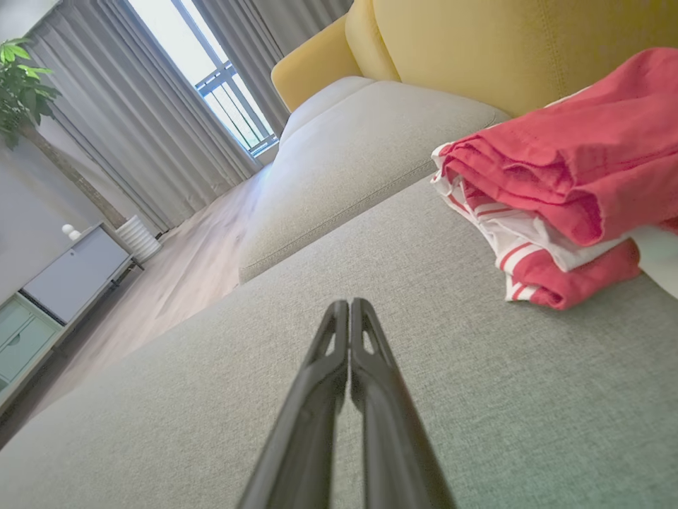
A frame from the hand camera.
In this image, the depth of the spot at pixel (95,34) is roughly 3105 millimetres.
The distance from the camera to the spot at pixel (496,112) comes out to 567 millimetres.
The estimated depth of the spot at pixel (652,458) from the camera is 110 millimetres.
